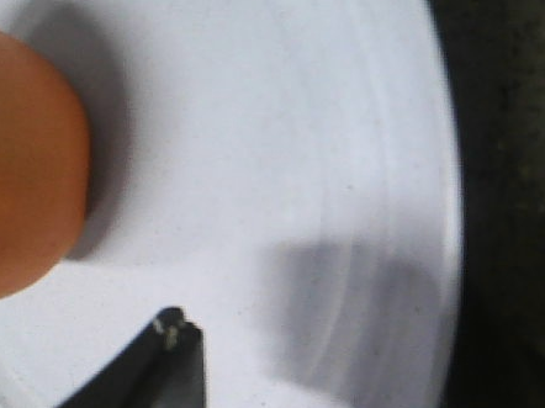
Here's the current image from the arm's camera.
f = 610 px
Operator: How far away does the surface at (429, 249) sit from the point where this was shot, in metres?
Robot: 0.105m
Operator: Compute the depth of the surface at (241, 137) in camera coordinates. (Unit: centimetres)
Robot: 14.4cm
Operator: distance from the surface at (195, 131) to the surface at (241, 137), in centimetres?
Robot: 1.4cm
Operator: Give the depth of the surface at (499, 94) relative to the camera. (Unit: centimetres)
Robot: 12.0cm
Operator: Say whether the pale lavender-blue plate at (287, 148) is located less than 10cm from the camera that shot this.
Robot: no
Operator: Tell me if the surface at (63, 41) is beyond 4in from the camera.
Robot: yes
